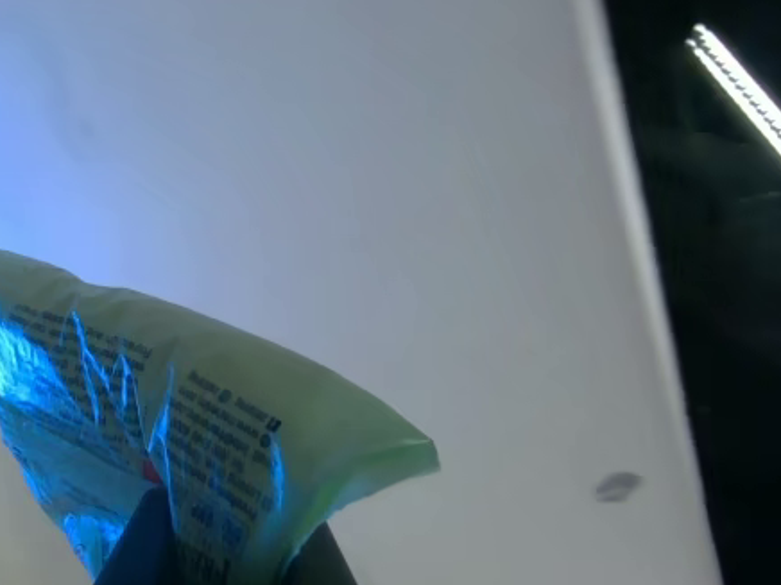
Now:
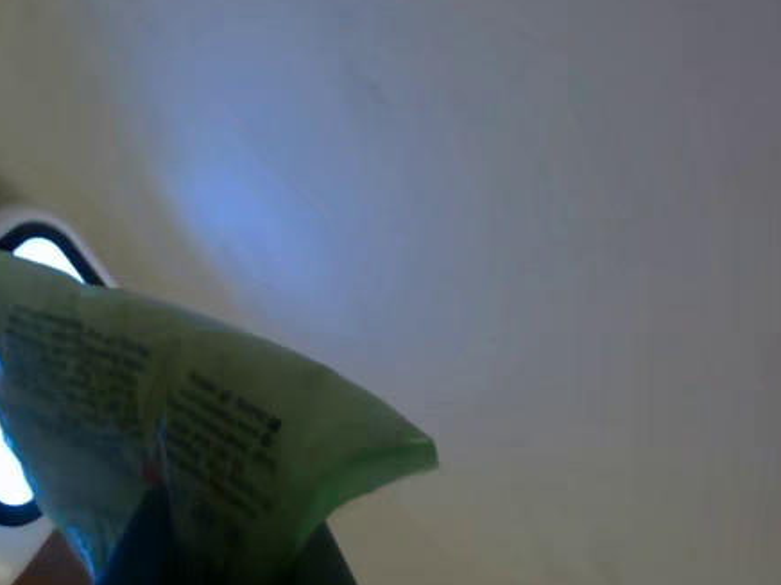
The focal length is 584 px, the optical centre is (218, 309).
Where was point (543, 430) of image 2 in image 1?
hidden
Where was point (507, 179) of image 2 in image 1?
[212, 223]
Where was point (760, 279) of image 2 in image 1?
[428, 311]
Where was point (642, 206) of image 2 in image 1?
[329, 248]
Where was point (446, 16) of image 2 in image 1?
[135, 68]
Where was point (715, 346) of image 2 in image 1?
[405, 370]
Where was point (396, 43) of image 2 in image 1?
[91, 91]
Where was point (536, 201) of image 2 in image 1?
[240, 243]
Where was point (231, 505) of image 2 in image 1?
on the gripper
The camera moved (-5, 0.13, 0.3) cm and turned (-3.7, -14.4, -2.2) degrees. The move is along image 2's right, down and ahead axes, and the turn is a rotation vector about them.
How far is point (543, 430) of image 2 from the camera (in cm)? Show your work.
Same point in image 1: hidden, so can't triangulate
Depth ≈ 25.0 cm
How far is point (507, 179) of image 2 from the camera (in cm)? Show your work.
Same point in image 1: (212, 223)
Lens distortion: small
With the camera's turn undone = (212, 223) rotated by (3.7, 14.4, 2.2) degrees = (367, 183)
Shift in x = 367 - 507 = -140 px
Pixels from centre = 367 - 218 = 149 px
Depth = (focal length × move right - pixels from centre × move ahead) / shift = (584 × (-5) - 149 × 0.3) / (-140) = (-2920 - 44.7) / (-140) = -2964.7 / (-140) = 21.2 cm
